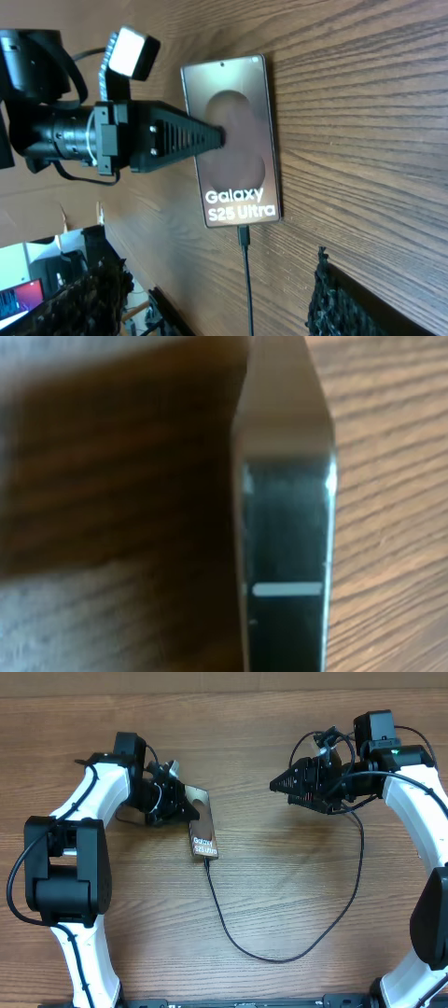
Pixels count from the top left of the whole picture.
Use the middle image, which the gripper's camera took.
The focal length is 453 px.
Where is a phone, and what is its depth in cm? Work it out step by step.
Position in the image: (290, 515)
Endpoints: (237, 563), (330, 563)
Size in pixels = 330 - 237 = 93 px
Real size ≈ 1.0 cm
Distance = focal length · real size / size in pixels = 453 · 1.0 / 93 = 4.9 cm
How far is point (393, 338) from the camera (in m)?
0.140
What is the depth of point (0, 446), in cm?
7.9
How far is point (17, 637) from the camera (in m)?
0.093
